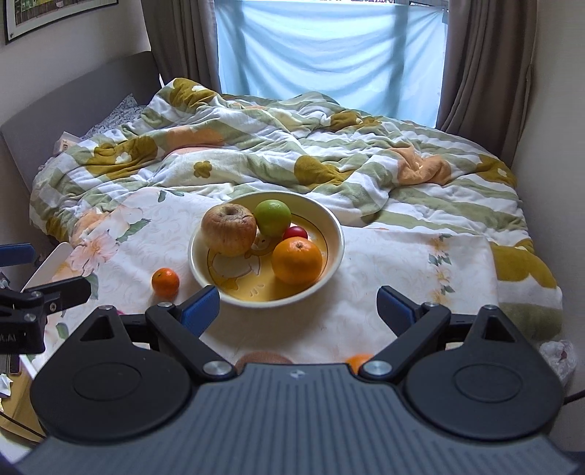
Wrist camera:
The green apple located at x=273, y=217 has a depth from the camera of 34.5cm.
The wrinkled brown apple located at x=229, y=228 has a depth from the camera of 30.8cm.
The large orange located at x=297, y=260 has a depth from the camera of 29.1cm.
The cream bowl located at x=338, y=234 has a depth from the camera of 33.8cm.
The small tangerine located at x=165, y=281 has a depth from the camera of 29.6cm.
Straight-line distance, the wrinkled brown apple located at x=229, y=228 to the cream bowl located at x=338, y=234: 13.3cm.
